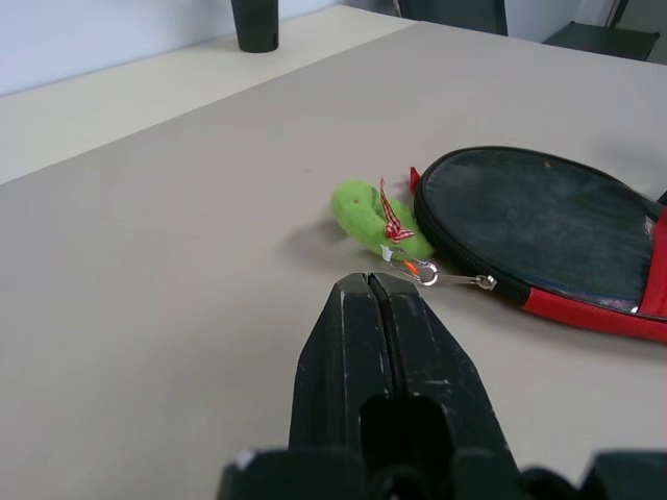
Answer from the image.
### For my depth test, please say which of the green plush charm at [365, 208] and pixel [344, 340] is the farther object.
The green plush charm at [365, 208].

### Quick one: depth of pixel [503, 242]?
23.6 centimetres.

### What distance is there between the green plush charm at [365, 208] and pixel [344, 340]?
19.4 centimetres.

### What depth does the camera see pixel [650, 427] at?
18.6 centimetres.

### I'd like the distance from the camera to pixel [646, 277].
23.6 centimetres.

### Find the depth of pixel [618, 332].
22.1 centimetres.

